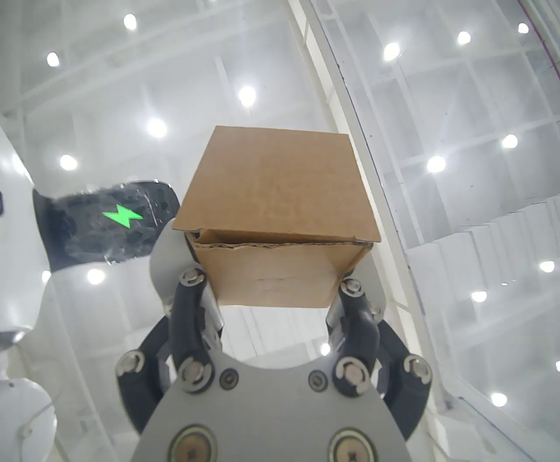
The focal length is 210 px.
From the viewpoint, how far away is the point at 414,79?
4.99 meters

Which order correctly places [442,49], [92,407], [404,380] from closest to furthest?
[404,380] < [92,407] < [442,49]

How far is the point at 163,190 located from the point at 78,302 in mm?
5232

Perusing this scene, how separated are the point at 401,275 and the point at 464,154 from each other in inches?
139.86

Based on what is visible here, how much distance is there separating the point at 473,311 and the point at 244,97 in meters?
7.61

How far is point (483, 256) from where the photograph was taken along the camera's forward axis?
424.3 cm

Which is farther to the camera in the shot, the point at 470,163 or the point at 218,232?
the point at 470,163

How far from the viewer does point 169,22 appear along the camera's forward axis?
4935 millimetres

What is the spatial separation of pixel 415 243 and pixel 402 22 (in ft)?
18.36

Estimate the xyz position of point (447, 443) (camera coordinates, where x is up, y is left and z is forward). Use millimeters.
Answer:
(-3400, -2821, 2901)

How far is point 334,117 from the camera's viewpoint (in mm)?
5570

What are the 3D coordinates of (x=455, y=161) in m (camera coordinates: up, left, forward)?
(1.694, -4.325, 4.695)

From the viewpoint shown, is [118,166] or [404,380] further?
[118,166]

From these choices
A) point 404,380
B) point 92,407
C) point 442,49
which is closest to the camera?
point 404,380

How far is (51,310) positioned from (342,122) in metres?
7.65

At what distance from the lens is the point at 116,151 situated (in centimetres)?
515.6

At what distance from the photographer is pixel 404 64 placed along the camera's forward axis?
4998mm

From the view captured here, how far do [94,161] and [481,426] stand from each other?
31.574 ft

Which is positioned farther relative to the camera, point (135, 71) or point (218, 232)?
point (135, 71)

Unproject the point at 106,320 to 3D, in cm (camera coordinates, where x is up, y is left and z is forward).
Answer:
(-164.3, 315.0, 377.7)

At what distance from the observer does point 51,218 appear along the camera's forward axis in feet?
1.00

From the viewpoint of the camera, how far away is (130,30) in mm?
4922

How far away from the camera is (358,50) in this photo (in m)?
5.09
